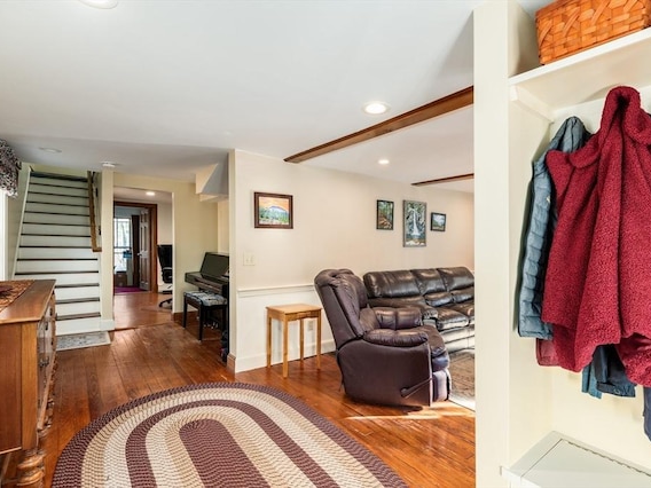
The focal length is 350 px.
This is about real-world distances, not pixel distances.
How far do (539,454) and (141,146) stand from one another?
366 cm

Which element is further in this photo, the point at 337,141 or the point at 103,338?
the point at 103,338

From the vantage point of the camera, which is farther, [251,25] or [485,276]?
[251,25]

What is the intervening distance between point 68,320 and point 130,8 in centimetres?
458

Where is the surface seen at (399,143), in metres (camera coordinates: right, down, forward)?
(0.68, -0.91, 3.16)

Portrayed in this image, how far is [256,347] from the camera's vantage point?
3555 millimetres

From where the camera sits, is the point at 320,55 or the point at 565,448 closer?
the point at 565,448

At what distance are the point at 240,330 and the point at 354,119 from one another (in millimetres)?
2236

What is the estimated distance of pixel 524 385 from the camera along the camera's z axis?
1160 millimetres

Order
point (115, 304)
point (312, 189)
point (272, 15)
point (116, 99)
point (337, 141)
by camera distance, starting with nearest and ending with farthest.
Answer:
1. point (272, 15)
2. point (116, 99)
3. point (337, 141)
4. point (312, 189)
5. point (115, 304)

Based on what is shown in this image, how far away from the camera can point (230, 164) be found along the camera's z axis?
3502mm

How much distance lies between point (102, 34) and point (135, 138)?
169 cm

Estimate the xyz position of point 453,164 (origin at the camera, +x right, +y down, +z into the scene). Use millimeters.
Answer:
(1424, -886, 3841)

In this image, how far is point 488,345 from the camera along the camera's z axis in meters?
1.15

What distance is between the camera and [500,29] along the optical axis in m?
1.16

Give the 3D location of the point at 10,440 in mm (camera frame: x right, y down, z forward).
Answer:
(-1149, 719, 1319)

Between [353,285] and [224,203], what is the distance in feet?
10.8

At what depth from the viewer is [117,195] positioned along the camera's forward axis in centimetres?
704

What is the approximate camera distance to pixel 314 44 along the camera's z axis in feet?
5.12

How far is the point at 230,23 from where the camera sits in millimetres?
1424

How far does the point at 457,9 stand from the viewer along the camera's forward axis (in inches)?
50.7

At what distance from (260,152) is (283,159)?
0.30 metres

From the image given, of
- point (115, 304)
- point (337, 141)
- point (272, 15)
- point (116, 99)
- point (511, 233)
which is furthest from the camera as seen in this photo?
point (115, 304)
